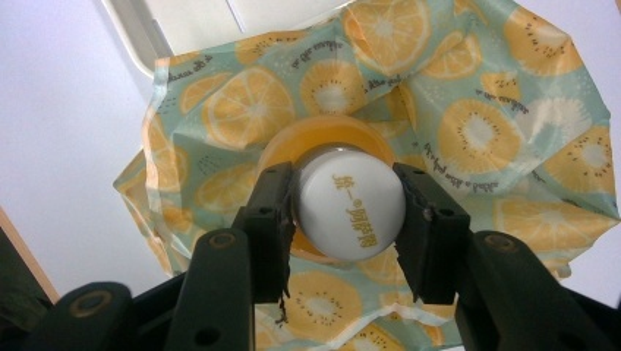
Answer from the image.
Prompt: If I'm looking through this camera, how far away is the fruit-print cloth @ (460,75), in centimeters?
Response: 20.2 centimeters

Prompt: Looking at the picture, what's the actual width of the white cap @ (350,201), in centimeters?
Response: 3.1 centimeters

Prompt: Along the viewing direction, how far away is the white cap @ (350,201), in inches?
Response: 3.6 inches

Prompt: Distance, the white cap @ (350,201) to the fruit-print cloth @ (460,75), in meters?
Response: 0.156 meters

